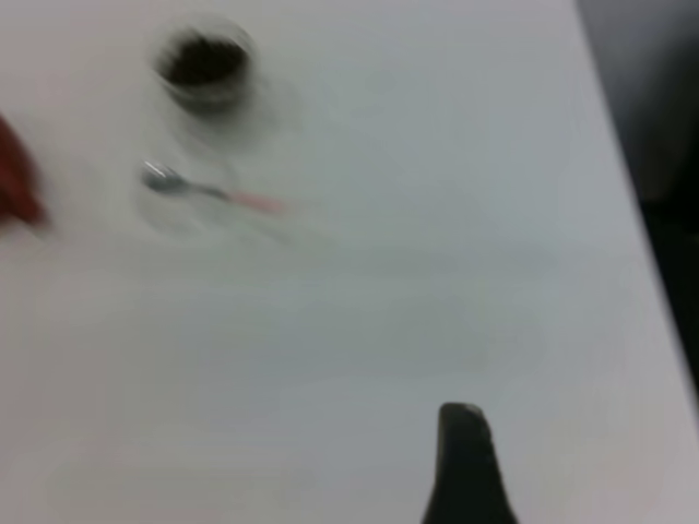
range pixel (x=72, y=179) to the spoon located at (x=209, y=192) (cm): 11.9
less depth (the spoon located at (x=209, y=192) vs pixel (x=181, y=376)): pixel (x=181, y=376)
farther of pixel (x=72, y=179) and pixel (x=129, y=483): pixel (x=72, y=179)
pixel (x=451, y=76) minus pixel (x=643, y=340) depth (cm): 13.2
